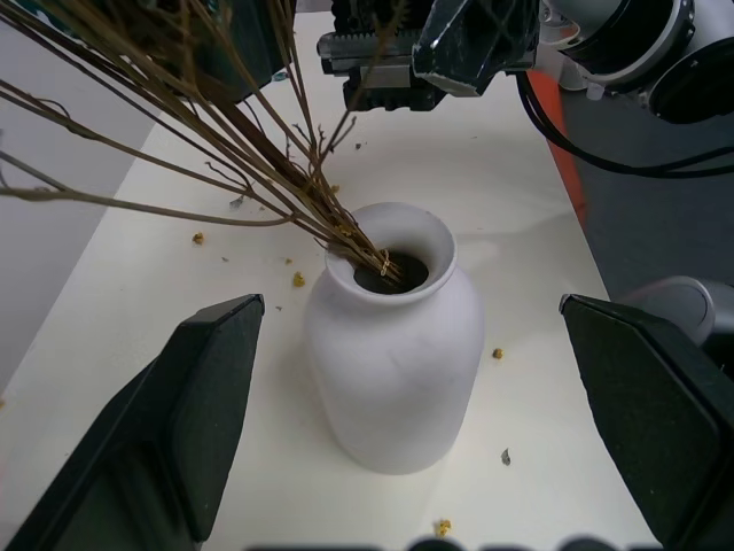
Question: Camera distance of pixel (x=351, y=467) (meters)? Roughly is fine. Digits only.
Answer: 0.24

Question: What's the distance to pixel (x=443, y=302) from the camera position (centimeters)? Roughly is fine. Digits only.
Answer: 16

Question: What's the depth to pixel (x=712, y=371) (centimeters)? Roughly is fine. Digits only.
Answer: 7

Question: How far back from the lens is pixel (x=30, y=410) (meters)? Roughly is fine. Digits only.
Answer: 0.27

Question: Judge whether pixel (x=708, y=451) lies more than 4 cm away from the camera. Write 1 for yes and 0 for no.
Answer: 1

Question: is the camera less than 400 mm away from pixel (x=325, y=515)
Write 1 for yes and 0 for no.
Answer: 1

